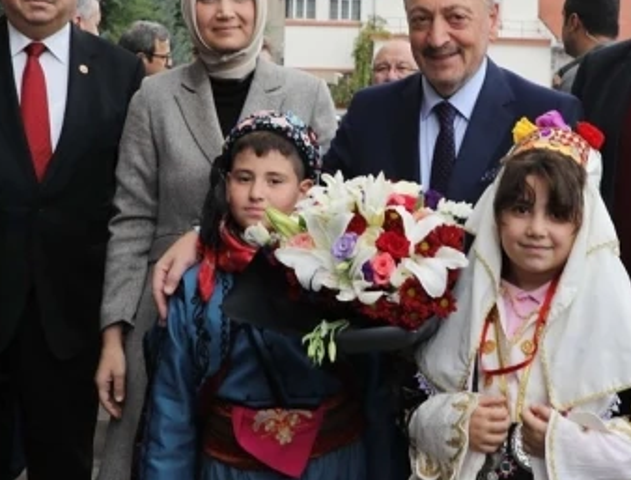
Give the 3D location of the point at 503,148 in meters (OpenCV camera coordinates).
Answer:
(0.48, -0.24, 3.38)

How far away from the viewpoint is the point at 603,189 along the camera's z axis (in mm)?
3494

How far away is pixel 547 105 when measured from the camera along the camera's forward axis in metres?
3.38

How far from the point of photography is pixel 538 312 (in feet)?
9.89

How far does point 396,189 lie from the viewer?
2.94 metres

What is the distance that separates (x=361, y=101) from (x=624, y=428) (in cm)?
122

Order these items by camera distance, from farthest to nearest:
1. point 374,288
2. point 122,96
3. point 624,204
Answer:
point 122,96 → point 624,204 → point 374,288

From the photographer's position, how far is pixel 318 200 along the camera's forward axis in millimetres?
2973

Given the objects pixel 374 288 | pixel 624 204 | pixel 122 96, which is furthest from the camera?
pixel 122 96

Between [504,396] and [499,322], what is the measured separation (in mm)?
174

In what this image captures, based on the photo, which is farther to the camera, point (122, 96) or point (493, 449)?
point (122, 96)

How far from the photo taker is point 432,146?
3.48m

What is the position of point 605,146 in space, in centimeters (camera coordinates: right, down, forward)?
(78, -25, 351)

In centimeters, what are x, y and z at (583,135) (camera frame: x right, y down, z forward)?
(63, -25, 307)

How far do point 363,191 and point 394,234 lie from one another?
0.51 ft

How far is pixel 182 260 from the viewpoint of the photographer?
326 cm

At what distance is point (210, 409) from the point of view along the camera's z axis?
10.6 feet

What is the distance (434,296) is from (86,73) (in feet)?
5.63

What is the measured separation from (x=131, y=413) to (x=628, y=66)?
165 centimetres

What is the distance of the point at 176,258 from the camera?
10.7 ft

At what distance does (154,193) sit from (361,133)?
64 centimetres

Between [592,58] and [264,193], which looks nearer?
[264,193]

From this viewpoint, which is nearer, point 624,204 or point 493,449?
point 493,449
